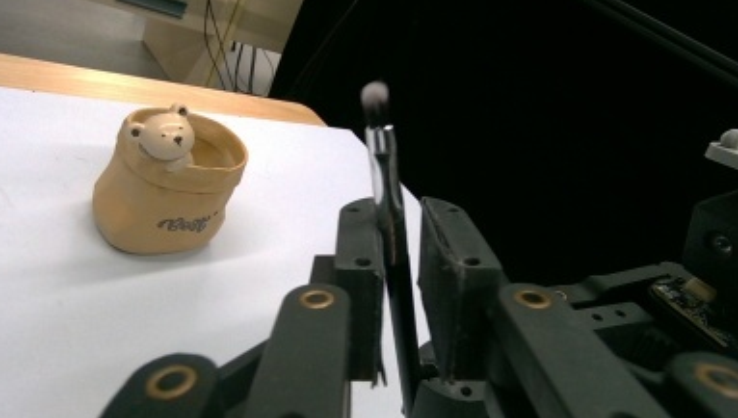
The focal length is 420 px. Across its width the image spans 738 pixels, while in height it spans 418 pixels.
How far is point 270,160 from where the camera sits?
1.487 ft

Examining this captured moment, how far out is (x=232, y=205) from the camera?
0.362m

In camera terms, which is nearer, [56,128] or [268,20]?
[56,128]

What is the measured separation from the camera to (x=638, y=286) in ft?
0.525

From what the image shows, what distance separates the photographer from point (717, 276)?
0.484 feet

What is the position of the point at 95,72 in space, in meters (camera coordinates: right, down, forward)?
(-0.300, -0.150, 0.445)

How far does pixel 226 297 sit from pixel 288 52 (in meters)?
1.400

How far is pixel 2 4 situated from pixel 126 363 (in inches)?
79.52

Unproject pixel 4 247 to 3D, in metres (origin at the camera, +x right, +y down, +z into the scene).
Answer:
(-0.206, 0.022, 0.228)

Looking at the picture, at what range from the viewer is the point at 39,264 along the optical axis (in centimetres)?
23.0

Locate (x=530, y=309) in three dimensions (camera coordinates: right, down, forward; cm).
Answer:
(2.5, 1.6, 6.6)

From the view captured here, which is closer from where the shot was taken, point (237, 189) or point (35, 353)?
point (35, 353)

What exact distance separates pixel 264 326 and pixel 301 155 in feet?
0.866

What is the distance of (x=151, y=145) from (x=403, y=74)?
1.151 meters

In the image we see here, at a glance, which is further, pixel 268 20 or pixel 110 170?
pixel 268 20

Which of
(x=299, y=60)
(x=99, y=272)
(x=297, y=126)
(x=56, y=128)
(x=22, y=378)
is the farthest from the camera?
(x=299, y=60)

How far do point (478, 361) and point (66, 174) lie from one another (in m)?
0.321

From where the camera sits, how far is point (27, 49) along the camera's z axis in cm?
140.8

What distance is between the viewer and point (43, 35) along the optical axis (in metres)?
1.520

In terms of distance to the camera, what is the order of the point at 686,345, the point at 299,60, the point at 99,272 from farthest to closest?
1. the point at 299,60
2. the point at 99,272
3. the point at 686,345

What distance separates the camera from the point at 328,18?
1403 mm

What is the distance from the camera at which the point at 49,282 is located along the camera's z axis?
226 millimetres

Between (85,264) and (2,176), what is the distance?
3.46 inches
